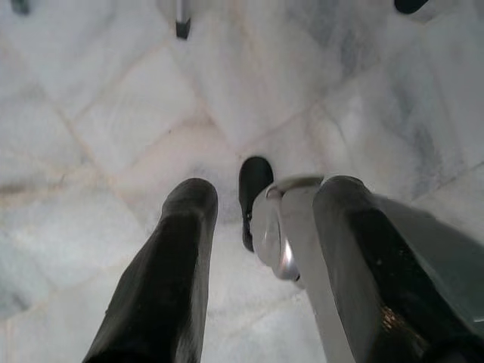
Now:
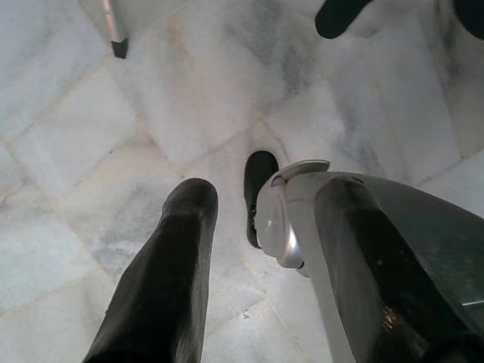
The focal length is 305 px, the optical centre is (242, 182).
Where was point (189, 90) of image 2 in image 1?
[248, 71]
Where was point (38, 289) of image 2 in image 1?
[92, 267]
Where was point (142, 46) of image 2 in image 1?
[204, 27]
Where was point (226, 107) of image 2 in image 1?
[284, 88]
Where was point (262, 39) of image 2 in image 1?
[321, 23]
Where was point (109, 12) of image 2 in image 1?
out of view
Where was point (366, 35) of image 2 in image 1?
[423, 20]
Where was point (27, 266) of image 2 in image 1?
[82, 244]
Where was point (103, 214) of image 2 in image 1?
[159, 193]
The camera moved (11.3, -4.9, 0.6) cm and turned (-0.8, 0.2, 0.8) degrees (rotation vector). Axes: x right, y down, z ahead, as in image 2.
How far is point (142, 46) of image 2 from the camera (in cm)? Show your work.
In image 1: (204, 27)
Lens distortion: small
Without the rotation = (204, 27) rotated by (0.8, -0.2, -0.8) degrees = (200, 22)
Parallax in x = 200 - 142 = 58 px
Pixels from centre = 200 - 242 = -42 px
Depth = (focal length * move right - pixels from centre * move ahead) / parallax = (305 * 11.3 - (-42) * 0.6) / 58 = (3446.5 - (-25.2)) / 58 = 3471.7 / 58 = 59.9 cm
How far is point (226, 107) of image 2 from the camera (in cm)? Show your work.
In image 1: (284, 88)
Lens distortion: small
Without the rotation = (284, 88) rotated by (0.8, -0.2, -0.8) degrees = (282, 83)
Parallax in x = 282 - 226 = 56 px
Pixels from centre = 282 - 242 = 40 px
Depth = (focal length * move right - pixels from centre * move ahead) / parallax = (305 * 11.3 - 40 * 0.6) / 56 = (3446.5 - 24) / 56 = 3422.5 / 56 = 61.1 cm
